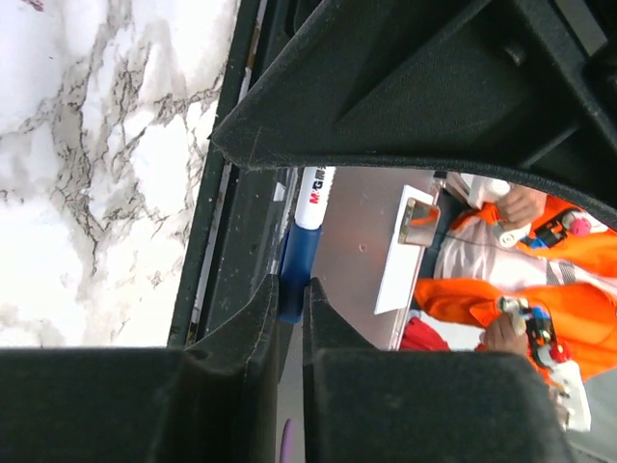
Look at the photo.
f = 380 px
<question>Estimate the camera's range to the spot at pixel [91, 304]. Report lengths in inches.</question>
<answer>About 8.1 in</answer>
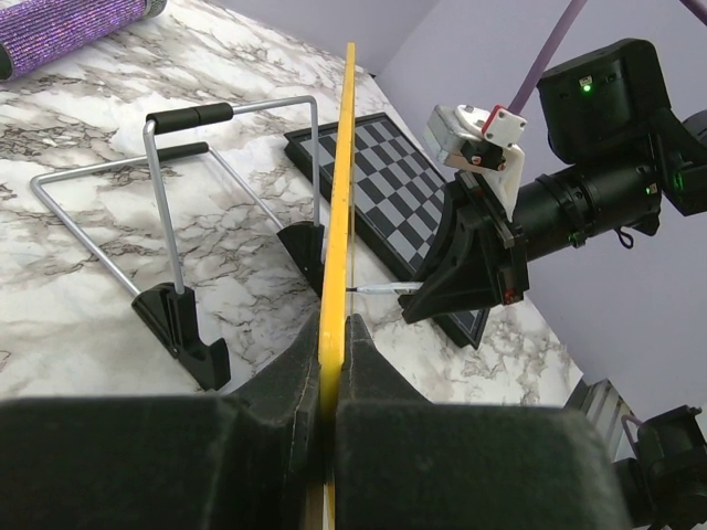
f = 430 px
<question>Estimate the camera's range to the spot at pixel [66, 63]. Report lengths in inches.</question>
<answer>About 13.6 in</answer>
